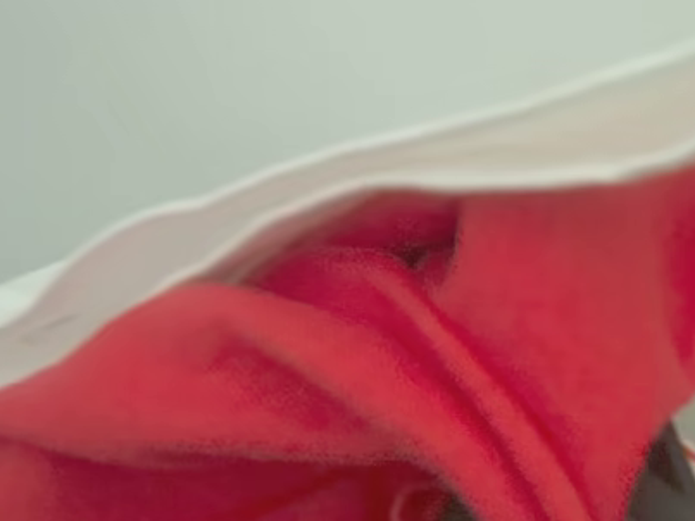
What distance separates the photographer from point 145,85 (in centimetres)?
63.5

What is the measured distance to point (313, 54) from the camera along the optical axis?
617 millimetres

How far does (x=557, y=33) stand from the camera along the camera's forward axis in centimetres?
59.6

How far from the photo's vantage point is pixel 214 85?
0.63 metres

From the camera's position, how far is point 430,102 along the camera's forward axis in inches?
24.62

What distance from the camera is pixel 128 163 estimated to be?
2.181 ft

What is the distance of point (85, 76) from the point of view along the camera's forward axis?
635 millimetres

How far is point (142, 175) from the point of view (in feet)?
2.19
